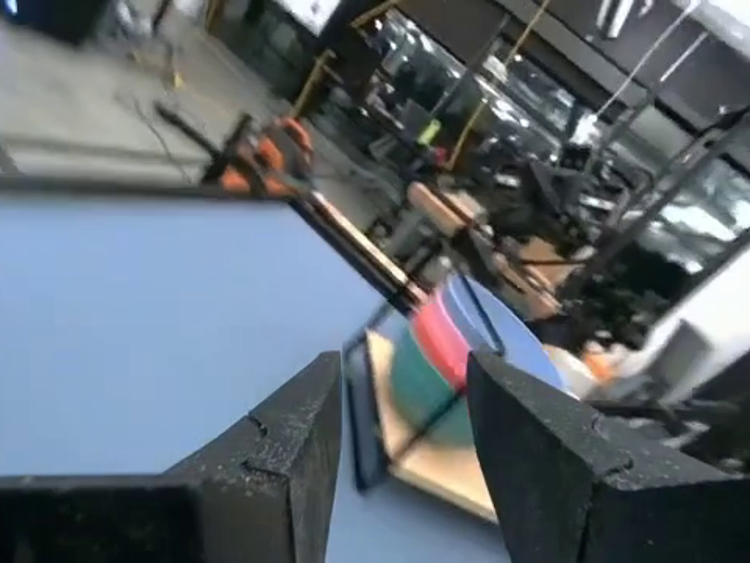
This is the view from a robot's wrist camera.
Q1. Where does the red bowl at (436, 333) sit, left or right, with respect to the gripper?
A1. right

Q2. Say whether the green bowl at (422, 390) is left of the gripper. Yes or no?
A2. no

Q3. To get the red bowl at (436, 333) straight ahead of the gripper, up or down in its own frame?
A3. down

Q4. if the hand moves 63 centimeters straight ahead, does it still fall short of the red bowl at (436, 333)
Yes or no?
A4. no

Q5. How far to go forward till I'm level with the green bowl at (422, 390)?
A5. 29.1 centimeters

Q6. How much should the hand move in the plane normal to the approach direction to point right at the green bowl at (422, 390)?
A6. 4.4 centimeters right and 18.2 centimeters down

